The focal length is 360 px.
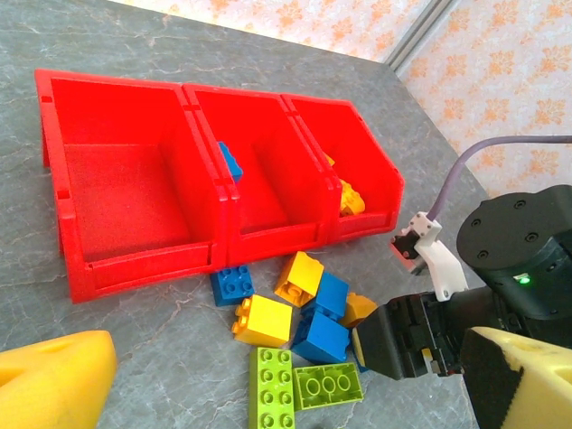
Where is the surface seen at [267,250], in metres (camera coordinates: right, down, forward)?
(-0.017, 0.034, 0.336)

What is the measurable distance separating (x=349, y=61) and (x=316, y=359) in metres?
0.65

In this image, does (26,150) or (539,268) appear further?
(26,150)

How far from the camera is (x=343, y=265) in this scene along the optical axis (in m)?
0.42

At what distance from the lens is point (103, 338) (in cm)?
9.0

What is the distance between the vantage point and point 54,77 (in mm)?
280

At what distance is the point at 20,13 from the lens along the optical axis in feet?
1.34

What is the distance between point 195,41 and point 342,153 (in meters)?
0.29

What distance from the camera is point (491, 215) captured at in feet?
0.74

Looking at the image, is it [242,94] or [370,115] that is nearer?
[242,94]

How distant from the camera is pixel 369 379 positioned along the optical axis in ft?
1.15

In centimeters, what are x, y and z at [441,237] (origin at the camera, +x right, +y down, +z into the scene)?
(24.0, 3.6, 55.1)

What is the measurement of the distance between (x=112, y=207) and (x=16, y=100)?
14.9cm

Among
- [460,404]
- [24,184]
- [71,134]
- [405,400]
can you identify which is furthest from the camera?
[460,404]

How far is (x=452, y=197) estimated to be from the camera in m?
0.64

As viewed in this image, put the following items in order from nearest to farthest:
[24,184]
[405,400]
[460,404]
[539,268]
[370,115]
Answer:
1. [539,268]
2. [24,184]
3. [405,400]
4. [460,404]
5. [370,115]

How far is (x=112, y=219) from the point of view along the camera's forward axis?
0.32 metres

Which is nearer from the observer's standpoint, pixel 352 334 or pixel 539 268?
pixel 539 268

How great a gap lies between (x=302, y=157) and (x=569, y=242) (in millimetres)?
248

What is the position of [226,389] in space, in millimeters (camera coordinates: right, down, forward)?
(-48, 141, 283)

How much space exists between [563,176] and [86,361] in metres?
0.82

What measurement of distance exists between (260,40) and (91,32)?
0.962 feet

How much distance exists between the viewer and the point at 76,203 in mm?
309
